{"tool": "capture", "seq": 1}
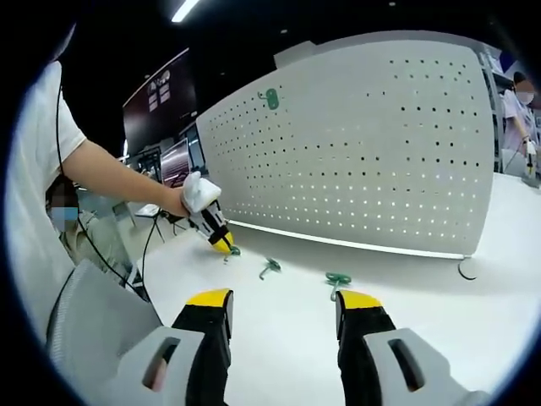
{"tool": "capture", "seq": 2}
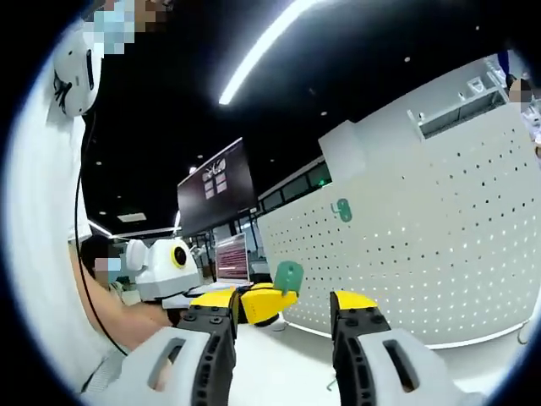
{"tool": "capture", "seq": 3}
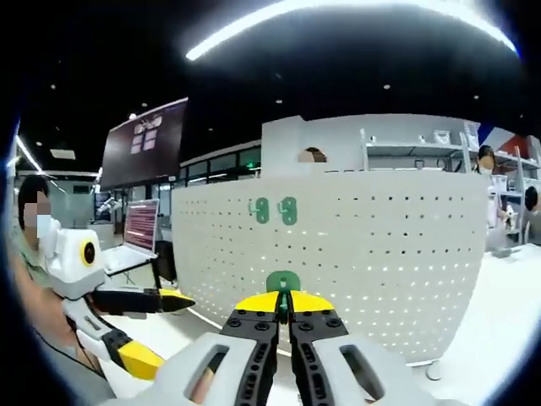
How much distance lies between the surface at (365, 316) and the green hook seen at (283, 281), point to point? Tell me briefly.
Best guess: 21.6 cm.
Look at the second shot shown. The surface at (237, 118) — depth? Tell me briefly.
227.7 cm from the camera.
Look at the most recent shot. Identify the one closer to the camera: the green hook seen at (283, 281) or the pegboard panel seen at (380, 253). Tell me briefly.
That would be the green hook.
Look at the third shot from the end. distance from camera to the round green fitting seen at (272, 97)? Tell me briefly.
Somewhere near 30.6 cm.
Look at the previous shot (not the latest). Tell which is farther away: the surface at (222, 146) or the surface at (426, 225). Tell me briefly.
The surface at (222, 146) is deeper.
